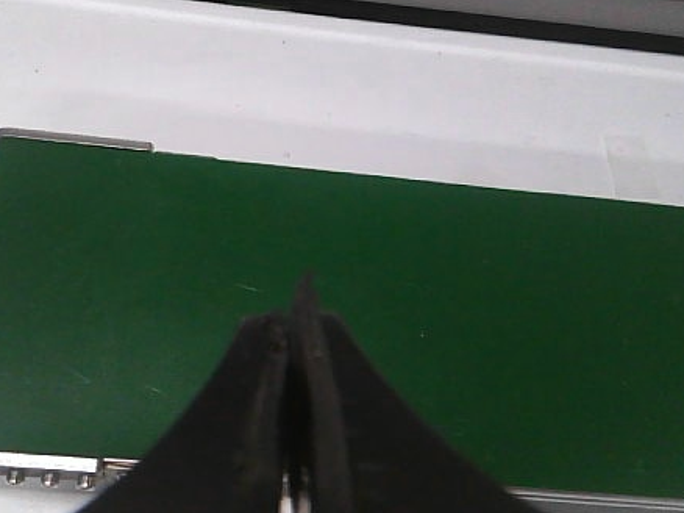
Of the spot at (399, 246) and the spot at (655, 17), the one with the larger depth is the spot at (655, 17).
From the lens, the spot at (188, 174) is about 0.379 metres away.
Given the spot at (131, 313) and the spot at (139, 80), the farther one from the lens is the spot at (139, 80).
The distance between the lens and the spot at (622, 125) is 0.532 metres.
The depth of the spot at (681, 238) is 0.417 metres.
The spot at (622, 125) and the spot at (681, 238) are 0.140 metres apart.
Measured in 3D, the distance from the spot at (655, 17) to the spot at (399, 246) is 0.293 metres.
